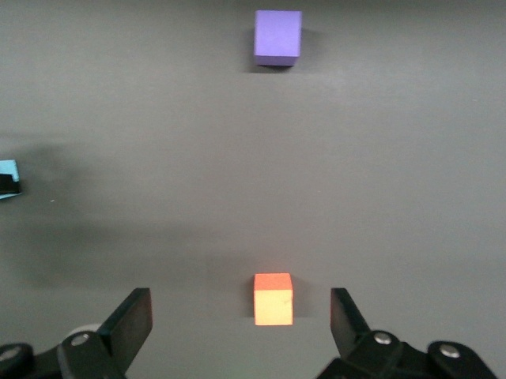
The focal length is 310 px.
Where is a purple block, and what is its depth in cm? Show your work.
Location: (278, 28)
Opposite edges: (254, 37), (299, 38)
Size in pixels = sqrt((299 - 254)^2 + (38 - 37)^2) = 45 px
True size ≈ 6.3 cm
Depth = focal length * true size / size in pixels = 310 * 6.3 / 45 = 43.4 cm
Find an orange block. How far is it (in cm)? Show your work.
Location: (273, 290)
Opposite edges: (273, 273), (273, 324)
Size in pixels = 324 - 273 = 51 px
True size ≈ 8.4 cm
Depth = focal length * true size / size in pixels = 310 * 8.4 / 51 = 51.1 cm
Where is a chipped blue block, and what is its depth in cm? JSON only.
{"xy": [8, 166], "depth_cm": 51.7}
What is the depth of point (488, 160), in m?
0.506
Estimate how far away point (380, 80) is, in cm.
48.8
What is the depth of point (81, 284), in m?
0.559
